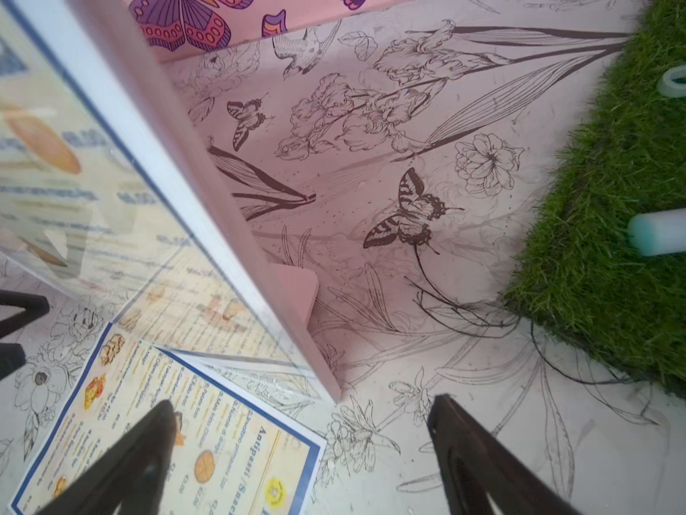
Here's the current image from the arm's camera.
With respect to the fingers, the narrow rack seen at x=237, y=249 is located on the left.
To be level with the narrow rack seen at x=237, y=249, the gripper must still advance 1.6 centimetres.
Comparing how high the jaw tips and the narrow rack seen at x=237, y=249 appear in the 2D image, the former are lower.
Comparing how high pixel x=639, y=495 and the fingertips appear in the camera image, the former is lower.
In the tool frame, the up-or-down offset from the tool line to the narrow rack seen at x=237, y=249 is 4.9 centimetres up.
